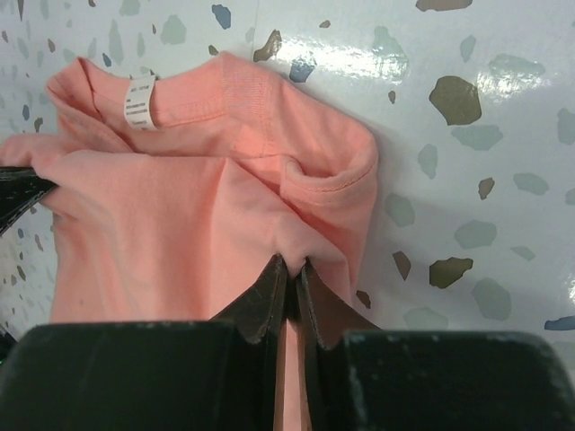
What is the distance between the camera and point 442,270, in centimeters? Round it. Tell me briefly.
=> Looking through the camera, point 442,270 is about 15 cm away.
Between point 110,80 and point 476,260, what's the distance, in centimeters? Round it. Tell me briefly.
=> The direct distance between point 110,80 and point 476,260 works out to 25 cm.
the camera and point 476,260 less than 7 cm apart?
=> no
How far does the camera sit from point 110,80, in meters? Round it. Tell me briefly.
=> From where the picture was taken, point 110,80 is about 0.24 m away.
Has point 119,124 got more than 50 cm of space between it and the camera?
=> no
